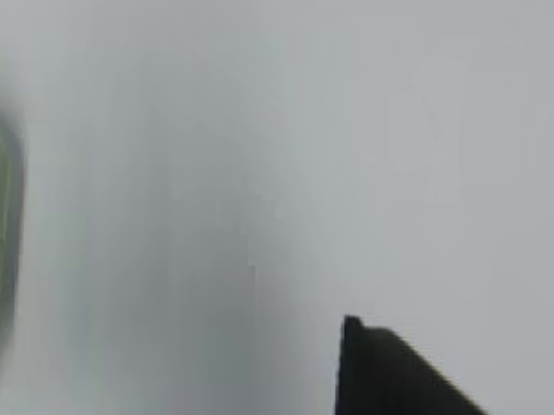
Input: Where along the depth axis is the spot at pixel (128, 277), counting from the camera? [centimetres] No need to be exact. Format: JSON
Output: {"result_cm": 38}
Input: How far does the spot at pixel (206, 80) lie from the point of view of this shot? [centimetres] No need to be exact. Format: JSON
Output: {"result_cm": 42}
Input: What's the z-distance of the spot at pixel (467, 202) from the camera? [centimetres] No need to be exact. Format: JSON
Output: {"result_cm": 42}
Input: Work out how far the spot at pixel (458, 24) is from the camera's viewpoint. [centimetres] No need to be exact. Format: JSON
Output: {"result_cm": 45}
Input: The spot at pixel (44, 204) is how far from the camera? [centimetres] No need to be exact. Format: JSON
Output: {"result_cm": 38}
Input: Could you estimate how far the spot at pixel (425, 31) is from the camera? [centimetres] No need to be exact. Format: JSON
Output: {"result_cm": 45}
Input: Q: distance between the spot at pixel (425, 31) and the spot at pixel (467, 202)? [centimetres] No need to be exact. Format: JSON
Output: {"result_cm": 9}
Input: Estimate the camera's range to the spot at pixel (97, 35). [centimetres] No need to be exact. Format: JSON
Output: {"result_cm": 42}
